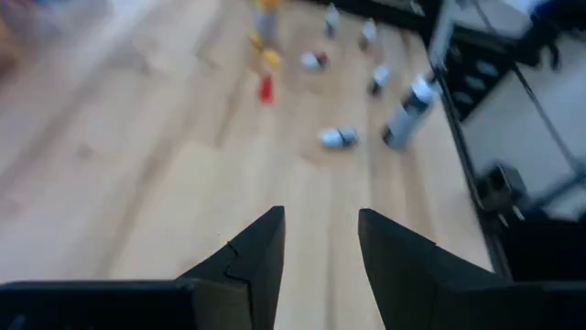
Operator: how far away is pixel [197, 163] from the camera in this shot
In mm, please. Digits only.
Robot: 317
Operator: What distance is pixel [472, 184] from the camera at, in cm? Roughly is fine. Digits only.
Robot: 38
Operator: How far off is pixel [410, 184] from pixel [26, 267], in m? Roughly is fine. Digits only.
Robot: 0.38
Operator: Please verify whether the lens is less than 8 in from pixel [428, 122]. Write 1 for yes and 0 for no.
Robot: 0
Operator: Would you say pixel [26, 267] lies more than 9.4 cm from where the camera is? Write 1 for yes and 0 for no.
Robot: 1
